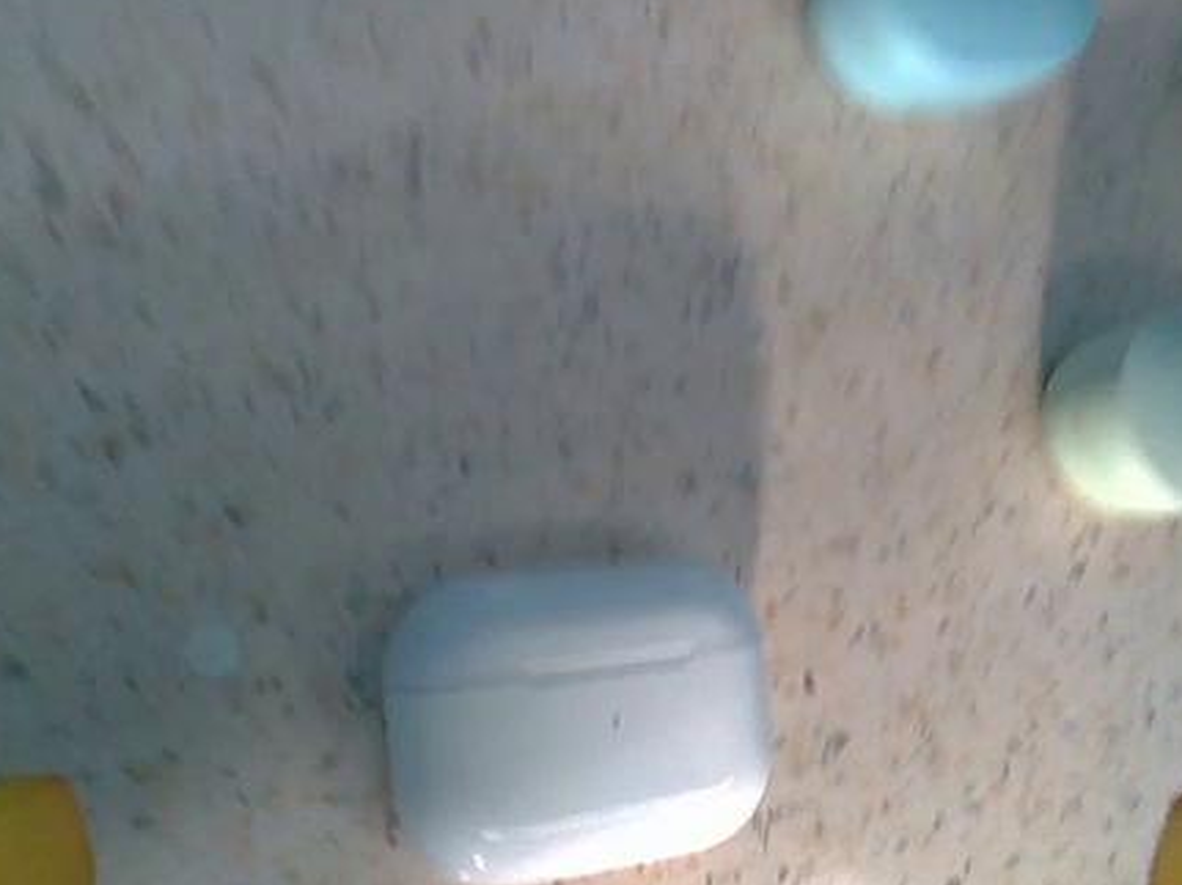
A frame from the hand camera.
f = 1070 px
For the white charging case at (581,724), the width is 2.2 inches.
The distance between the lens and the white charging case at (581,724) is 6.0 inches.
